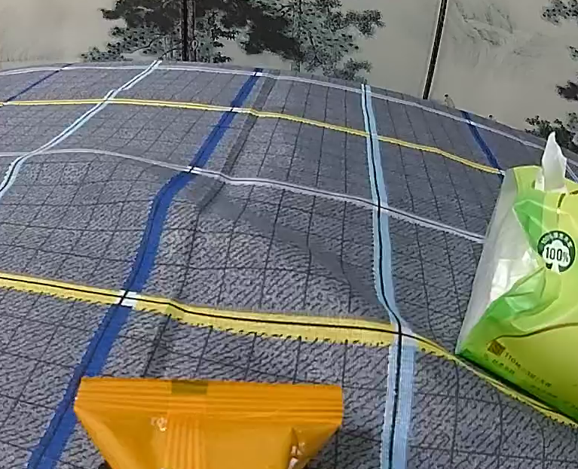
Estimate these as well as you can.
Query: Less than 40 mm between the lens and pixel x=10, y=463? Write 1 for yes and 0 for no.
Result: 0
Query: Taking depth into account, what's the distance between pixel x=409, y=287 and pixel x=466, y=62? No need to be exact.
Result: Around 856 mm, point to point.
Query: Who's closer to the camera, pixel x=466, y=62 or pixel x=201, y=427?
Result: I'd say pixel x=201, y=427.
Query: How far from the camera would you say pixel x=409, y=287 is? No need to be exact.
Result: Estimated at 200 mm.
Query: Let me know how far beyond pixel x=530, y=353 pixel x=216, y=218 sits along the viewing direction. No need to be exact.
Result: Roughly 58 mm.
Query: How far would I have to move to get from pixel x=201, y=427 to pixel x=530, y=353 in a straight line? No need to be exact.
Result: About 116 mm apart.
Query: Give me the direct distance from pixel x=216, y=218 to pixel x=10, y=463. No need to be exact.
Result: Approximately 130 mm.
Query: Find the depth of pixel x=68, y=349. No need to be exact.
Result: Close to 144 mm.
